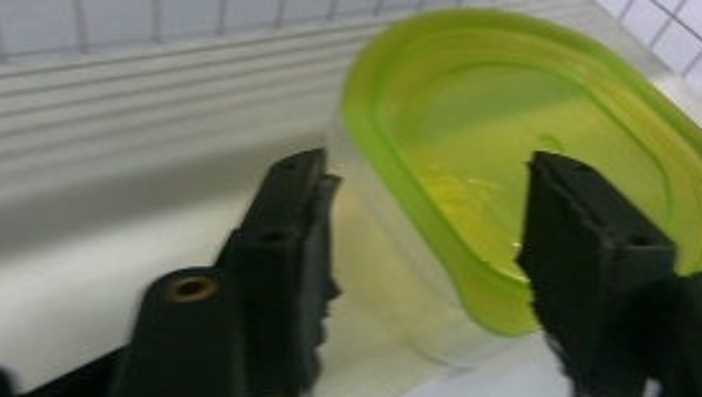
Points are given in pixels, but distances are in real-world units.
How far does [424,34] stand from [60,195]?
11.5 cm

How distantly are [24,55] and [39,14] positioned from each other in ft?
0.121

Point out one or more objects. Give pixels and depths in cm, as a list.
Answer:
- tub (500,129): 15.2 cm

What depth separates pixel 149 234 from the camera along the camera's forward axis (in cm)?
16.6

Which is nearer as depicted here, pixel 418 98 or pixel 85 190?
pixel 418 98

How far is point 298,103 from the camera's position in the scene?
0.213 m

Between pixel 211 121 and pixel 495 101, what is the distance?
0.099 m

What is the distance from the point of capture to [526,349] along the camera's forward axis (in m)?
0.189

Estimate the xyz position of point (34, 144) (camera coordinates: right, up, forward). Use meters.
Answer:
(-0.098, 0.017, 0.176)

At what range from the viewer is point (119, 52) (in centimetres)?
20.7

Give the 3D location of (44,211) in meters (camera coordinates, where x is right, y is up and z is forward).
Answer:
(-0.087, -0.004, 0.163)

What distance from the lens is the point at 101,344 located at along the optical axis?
0.145m

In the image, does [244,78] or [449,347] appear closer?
[449,347]

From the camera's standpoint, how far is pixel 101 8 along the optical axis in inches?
9.22

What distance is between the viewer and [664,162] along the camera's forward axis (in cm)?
15.5

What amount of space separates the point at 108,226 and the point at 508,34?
130 millimetres

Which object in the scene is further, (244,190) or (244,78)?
(244,78)

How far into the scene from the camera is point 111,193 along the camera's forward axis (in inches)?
6.76
